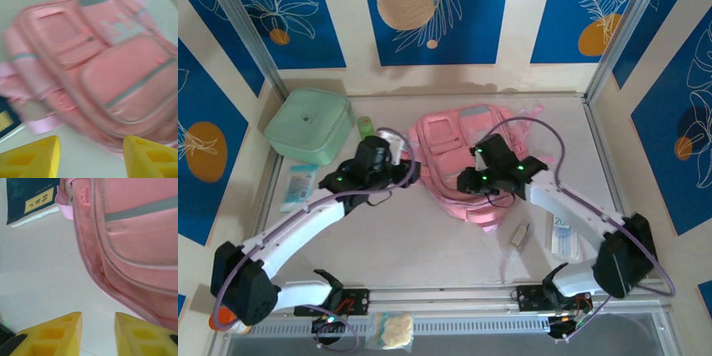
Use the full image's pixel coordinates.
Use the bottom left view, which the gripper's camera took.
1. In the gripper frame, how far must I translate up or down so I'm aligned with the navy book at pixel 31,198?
Up 6.5 cm
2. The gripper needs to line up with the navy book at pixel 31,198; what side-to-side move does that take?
Left 15.0 cm
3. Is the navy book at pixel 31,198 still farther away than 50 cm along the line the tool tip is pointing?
No
